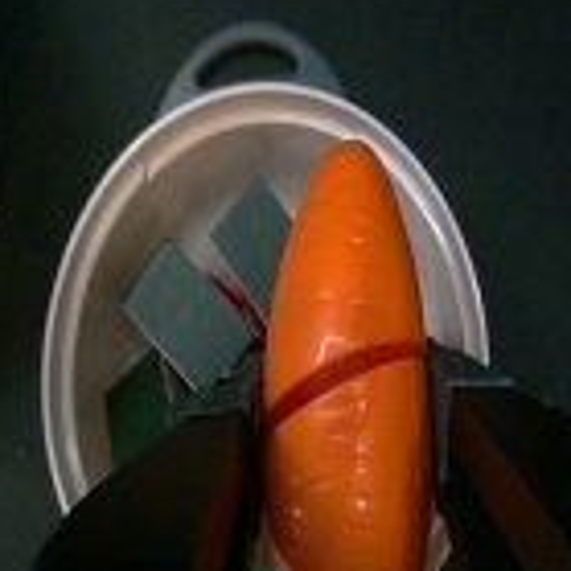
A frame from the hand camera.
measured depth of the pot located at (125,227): 0.18 meters
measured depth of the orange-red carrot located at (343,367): 0.11 meters
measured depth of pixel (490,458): 0.09 meters
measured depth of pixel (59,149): 0.22 meters
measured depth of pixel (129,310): 0.18 meters
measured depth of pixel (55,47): 0.23 meters
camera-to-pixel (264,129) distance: 0.18 meters
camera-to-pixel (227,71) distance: 0.19 meters
